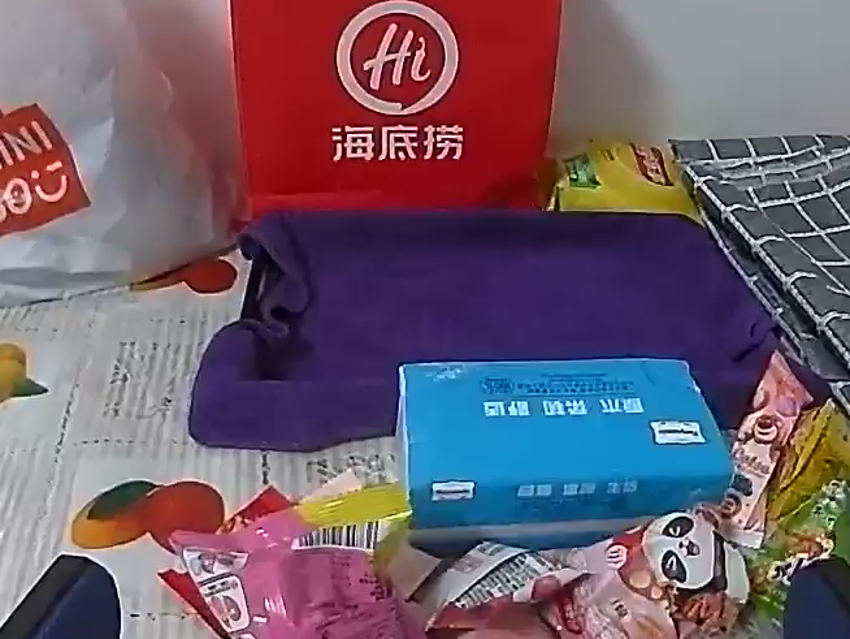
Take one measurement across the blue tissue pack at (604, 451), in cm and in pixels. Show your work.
True span ≈ 15.5 cm
Edge pixels: (401, 455), (728, 450)
Span in pixels = √((728 - 401)² + (455 - 450)²) = 327 px
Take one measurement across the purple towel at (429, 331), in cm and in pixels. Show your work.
True span ≈ 34.2 cm
Edge pixels: (221, 331), (775, 331)
Span in pixels = 775 - 221 = 554 px
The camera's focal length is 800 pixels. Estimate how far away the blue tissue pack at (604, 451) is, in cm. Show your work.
Distance from the camera = focal length × true span / span in pixels = 800 × 15.5 / 327 = 37.9 cm
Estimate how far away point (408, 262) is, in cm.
58.9
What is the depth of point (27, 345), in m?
0.49
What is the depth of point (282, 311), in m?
0.51
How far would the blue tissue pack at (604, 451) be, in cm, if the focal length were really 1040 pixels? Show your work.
Distance from the camera = focal length × true span / span in pixels = 1040 × 15.5 / 327 = 49.3 cm
